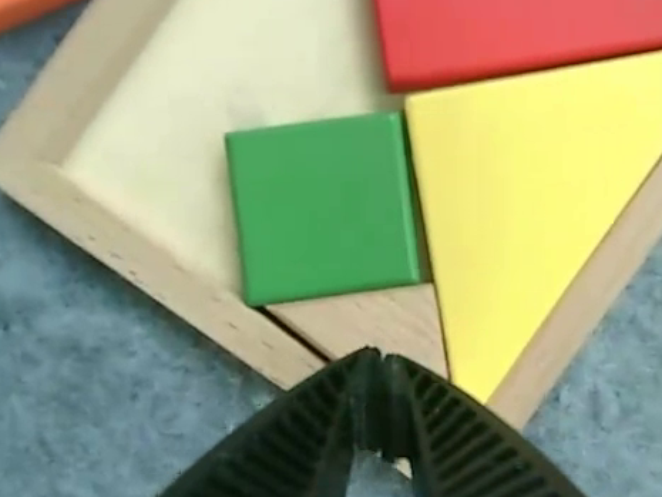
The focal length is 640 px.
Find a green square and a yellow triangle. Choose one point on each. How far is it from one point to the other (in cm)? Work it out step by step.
Green square: at (321, 188), depth ≈ 12.6 cm
Yellow triangle: at (530, 161), depth ≈ 12.8 cm
Offset in the image plane ≈ 4.2 cm
Depth offset = 12.8 − 12.6 = 0.2 cm
Total distance = √(offset in the image plane² + depth offset²) = √(4.2² + 0.2²) = 4.2 cm
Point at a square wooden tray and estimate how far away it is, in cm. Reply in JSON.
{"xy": [229, 22], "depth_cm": 13.1}
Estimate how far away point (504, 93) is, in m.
0.127
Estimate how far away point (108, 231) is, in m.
0.126
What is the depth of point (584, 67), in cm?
12.7
